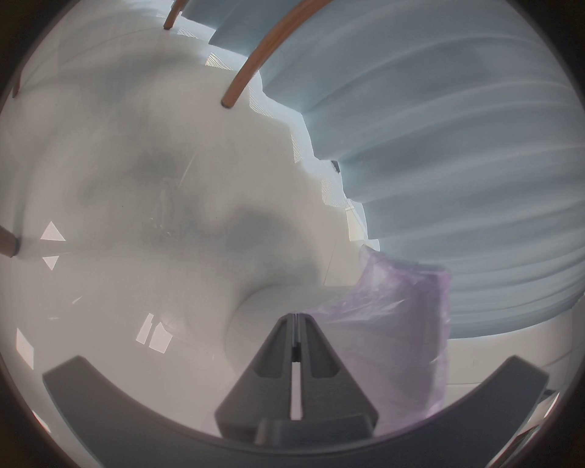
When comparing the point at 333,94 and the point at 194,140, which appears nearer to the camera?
the point at 194,140

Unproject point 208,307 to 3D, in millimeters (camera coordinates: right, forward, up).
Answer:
(-117, 191, -100)

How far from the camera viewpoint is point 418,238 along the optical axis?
1.750 ft

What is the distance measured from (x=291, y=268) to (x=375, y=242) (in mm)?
540

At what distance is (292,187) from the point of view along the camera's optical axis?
353 millimetres

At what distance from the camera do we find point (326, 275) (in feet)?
1.306

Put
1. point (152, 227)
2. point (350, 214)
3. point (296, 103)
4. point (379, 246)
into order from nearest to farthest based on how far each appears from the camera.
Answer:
point (152, 227)
point (296, 103)
point (350, 214)
point (379, 246)

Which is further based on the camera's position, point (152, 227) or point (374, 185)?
point (374, 185)

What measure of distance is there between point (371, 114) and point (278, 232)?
0.330 metres

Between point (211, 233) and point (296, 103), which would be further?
point (296, 103)

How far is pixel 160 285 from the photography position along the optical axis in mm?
153

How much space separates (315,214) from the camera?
1.302 feet

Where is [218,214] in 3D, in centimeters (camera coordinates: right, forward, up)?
(-11.2, 22.3, 3.0)

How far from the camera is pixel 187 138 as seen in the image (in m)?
0.196

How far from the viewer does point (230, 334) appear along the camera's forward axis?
198 mm

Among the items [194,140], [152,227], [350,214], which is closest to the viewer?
[152,227]

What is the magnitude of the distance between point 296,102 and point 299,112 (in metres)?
0.045

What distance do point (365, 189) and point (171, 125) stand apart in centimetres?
47.5

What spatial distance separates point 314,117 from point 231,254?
404 mm

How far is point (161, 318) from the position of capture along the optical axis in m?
0.145

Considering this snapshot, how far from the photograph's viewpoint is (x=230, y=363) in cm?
19.2

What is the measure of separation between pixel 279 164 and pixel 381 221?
413 mm

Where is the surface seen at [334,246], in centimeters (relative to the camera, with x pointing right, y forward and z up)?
(12.1, 44.5, -3.2)
